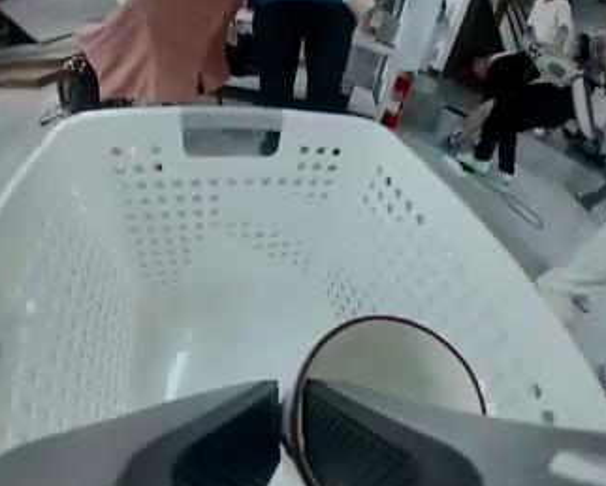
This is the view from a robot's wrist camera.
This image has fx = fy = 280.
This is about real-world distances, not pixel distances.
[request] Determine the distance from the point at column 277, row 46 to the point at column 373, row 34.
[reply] They're about 85.4 cm apart.
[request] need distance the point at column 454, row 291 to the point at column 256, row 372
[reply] I'd say 21.3 cm.
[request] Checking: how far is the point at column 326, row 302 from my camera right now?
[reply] I'd say 34.6 cm.
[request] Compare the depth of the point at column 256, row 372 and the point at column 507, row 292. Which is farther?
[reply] The point at column 256, row 372 lies farther out.
